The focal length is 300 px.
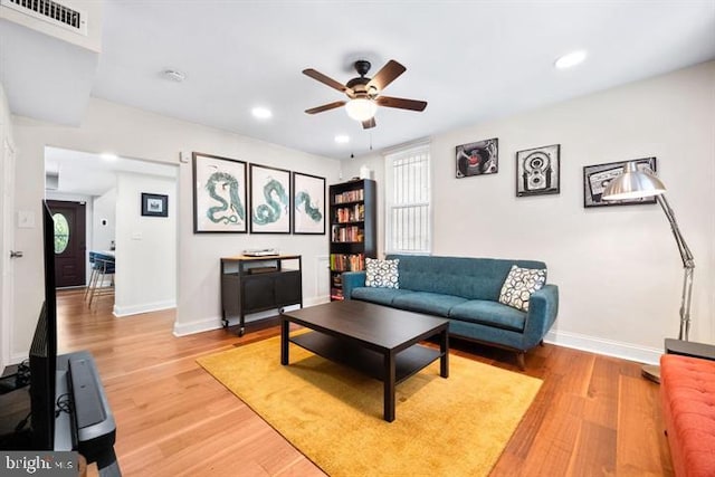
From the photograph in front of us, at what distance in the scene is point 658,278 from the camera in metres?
2.60

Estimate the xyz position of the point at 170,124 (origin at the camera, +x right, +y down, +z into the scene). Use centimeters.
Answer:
(-210, -128, 337)

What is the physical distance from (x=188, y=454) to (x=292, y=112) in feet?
9.87

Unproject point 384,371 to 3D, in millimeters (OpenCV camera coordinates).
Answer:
(170, 827, 1869)

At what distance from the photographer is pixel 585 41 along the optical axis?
2111mm

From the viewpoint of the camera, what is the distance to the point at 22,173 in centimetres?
259

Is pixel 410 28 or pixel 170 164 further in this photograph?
pixel 170 164

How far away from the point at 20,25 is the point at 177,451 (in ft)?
7.38

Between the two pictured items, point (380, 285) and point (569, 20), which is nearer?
point (569, 20)

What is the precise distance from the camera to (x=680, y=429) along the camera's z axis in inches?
45.7

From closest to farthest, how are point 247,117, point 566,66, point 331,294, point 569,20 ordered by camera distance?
point 569,20 → point 566,66 → point 247,117 → point 331,294

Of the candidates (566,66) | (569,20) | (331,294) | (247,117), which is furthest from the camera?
(331,294)

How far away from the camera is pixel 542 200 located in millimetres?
3180

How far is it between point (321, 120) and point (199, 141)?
1.49m

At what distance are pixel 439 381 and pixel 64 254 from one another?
29.3 ft

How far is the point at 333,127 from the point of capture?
371 cm

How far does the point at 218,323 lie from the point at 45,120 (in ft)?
8.42

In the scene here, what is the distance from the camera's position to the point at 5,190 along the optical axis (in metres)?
2.17

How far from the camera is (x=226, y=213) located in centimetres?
381

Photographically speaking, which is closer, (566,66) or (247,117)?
(566,66)

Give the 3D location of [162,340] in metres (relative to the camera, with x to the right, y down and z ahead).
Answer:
(-2.12, 1.11, 3.27)

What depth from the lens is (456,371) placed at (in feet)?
8.16

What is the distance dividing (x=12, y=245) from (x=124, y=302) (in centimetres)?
211
